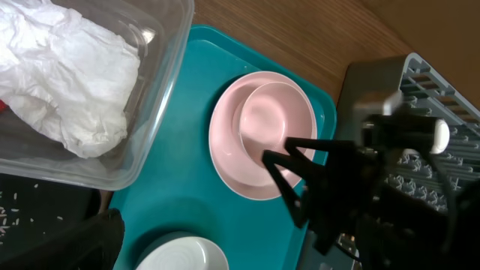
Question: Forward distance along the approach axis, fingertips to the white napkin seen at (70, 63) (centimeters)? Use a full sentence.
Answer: Along where the gripper points, the separation between its tips and the white napkin seen at (70, 63) is 16.6 cm.

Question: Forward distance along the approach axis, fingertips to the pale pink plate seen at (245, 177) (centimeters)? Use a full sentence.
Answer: Along where the gripper points, the separation between its tips and the pale pink plate seen at (245, 177) is 22.8 cm.

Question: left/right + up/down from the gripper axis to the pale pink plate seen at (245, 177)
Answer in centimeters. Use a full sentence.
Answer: Aligning the claw with the pale pink plate seen at (245, 177) in the gripper's frame takes 0.7 cm right and 14.3 cm down.

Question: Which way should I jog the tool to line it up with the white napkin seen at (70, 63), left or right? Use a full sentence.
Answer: Measured against the claw, the white napkin seen at (70, 63) lies left.

